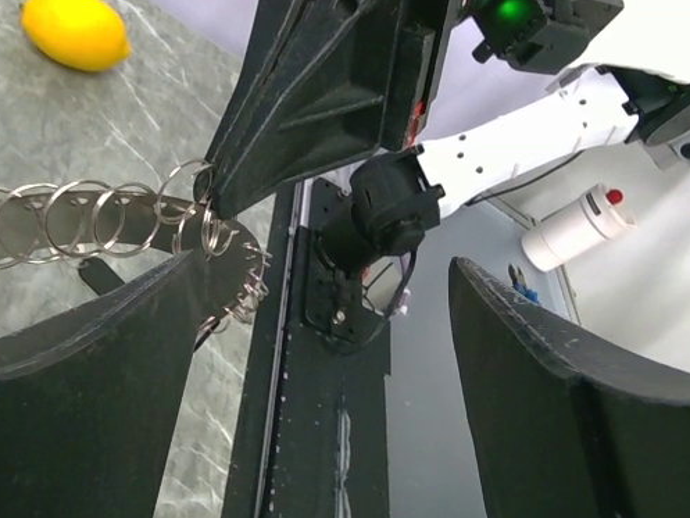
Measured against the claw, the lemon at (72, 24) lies left.
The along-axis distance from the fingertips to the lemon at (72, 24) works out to 13in.
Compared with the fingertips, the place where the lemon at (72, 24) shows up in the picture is higher.
